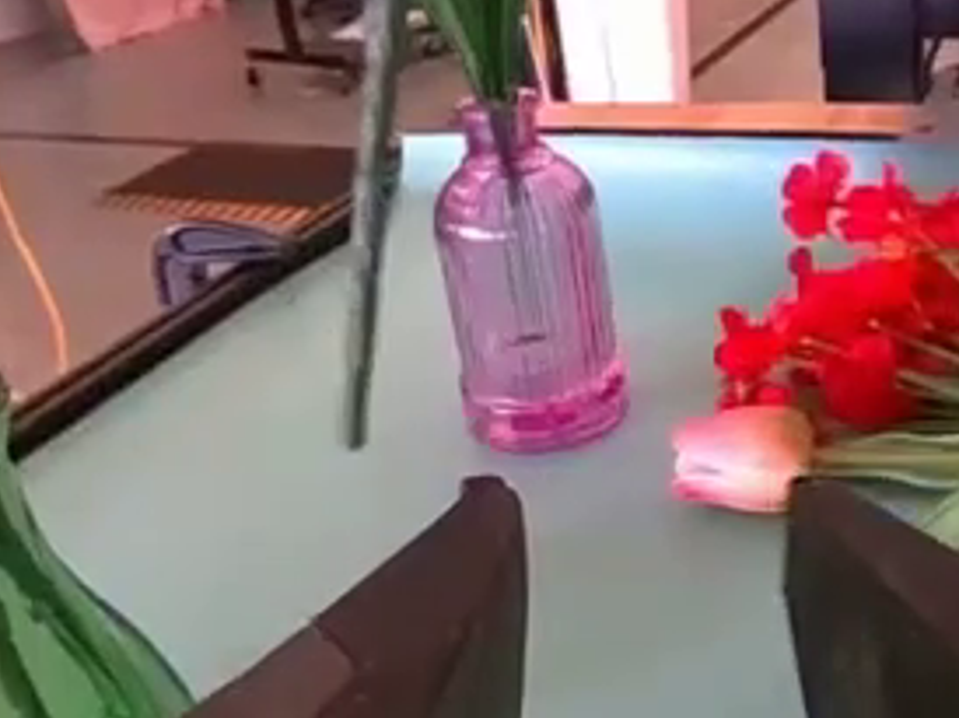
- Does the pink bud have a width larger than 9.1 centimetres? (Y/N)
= N
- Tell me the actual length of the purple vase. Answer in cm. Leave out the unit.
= 12.6
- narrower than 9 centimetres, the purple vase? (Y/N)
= Y
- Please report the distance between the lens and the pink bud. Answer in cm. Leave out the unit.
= 36.3
